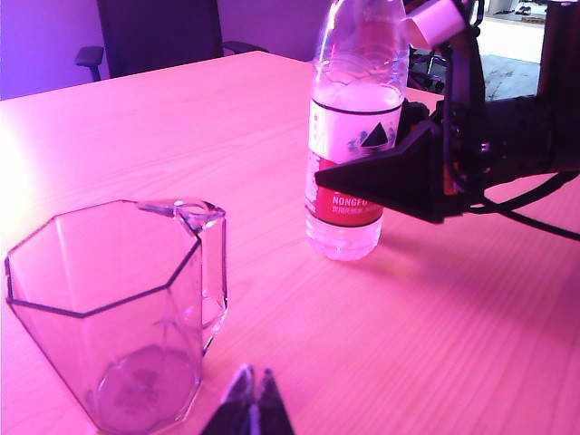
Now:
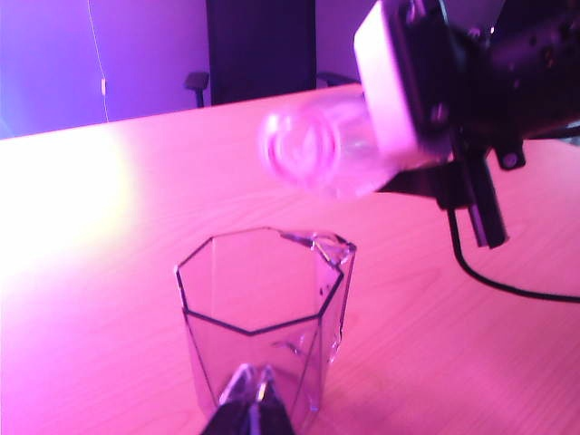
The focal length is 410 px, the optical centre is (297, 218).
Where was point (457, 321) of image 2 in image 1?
[347, 275]
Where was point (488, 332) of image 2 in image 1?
[375, 281]
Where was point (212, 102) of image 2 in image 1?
[111, 75]
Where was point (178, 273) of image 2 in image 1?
[7, 260]
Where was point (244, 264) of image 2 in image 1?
[102, 242]
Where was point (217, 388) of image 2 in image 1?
[71, 377]
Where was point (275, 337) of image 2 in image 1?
[117, 314]
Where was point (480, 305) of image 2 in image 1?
[369, 257]
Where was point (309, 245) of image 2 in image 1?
[170, 214]
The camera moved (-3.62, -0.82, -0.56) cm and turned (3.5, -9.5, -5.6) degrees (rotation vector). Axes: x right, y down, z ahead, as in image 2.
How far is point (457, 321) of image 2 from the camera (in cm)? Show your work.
In image 1: (347, 275)
Lens distortion: small
Corrected for the turn = (347, 275) rotated by (-3.5, 9.5, 5.6) degrees = (412, 311)
Parallax in x = 412 - 457 = -45 px
Pixels from centre = 412 - 297 = 115 px
Depth = (focal length · move right - pixels from centre · move ahead) / parallax = (410 · (-3.62) - 115 · (-0.56)) / (-45) = (-1484.2 - (-64.4)) / (-45) = -1419.8 / (-45) = 31.6 cm
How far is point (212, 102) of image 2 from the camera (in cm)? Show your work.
In image 1: (111, 75)
Lens distortion: small
Corrected for the turn = (111, 75) rotated by (-3.5, 9.5, 5.6) degrees = (203, 97)
Parallax in x = 203 - 212 = -9 px, too small to triangulate
Depth by eye ≈ 179.1 cm
